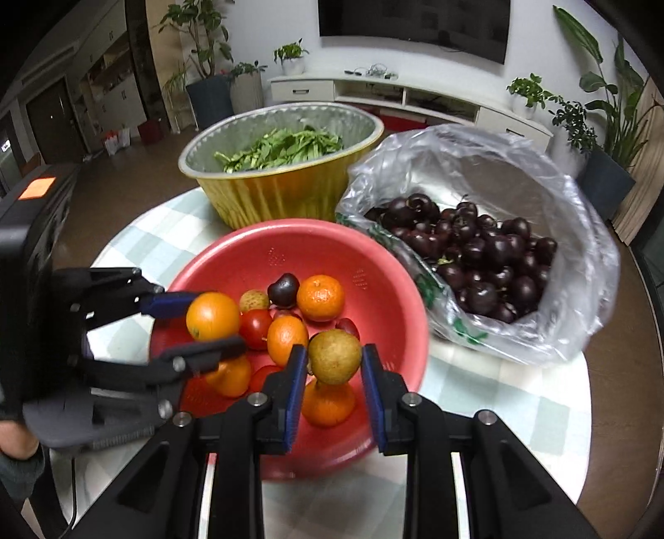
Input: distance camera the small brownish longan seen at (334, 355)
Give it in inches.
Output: approximately 4.4 inches
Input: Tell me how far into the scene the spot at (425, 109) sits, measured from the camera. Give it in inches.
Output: approximately 51.2 inches
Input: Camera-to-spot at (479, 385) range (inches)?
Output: approximately 7.1 inches
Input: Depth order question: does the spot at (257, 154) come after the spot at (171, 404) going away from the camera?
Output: yes
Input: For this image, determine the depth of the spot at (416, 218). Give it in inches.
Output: approximately 9.9 inches
